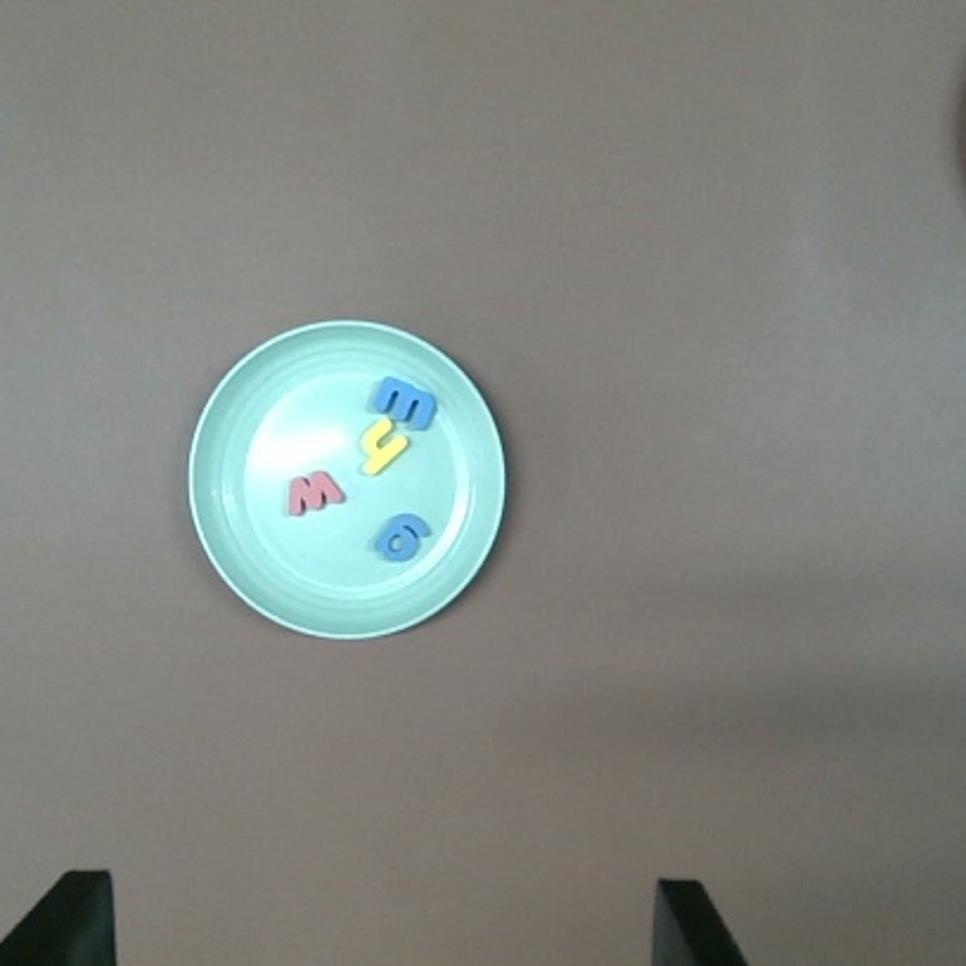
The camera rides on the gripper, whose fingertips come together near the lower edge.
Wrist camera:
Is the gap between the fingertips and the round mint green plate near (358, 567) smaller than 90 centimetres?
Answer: Yes
